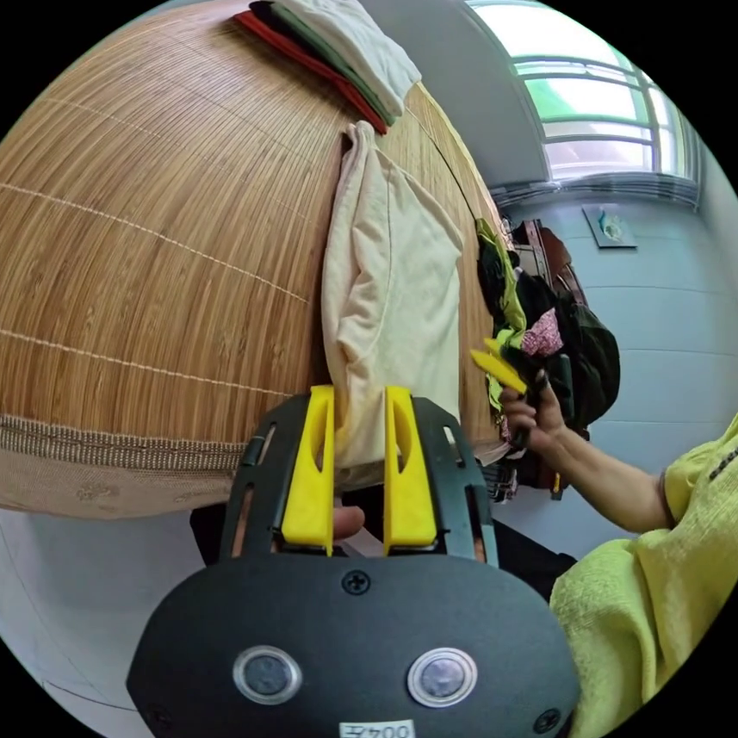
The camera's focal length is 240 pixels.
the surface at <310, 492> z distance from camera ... 69 millimetres.
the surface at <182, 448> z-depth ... 94 millimetres.
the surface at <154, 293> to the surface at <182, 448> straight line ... 79 millimetres.
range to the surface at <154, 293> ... 88 millimetres.
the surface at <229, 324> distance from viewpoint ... 122 millimetres.
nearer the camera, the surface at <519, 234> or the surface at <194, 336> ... The surface at <194, 336>.
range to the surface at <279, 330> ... 148 millimetres.
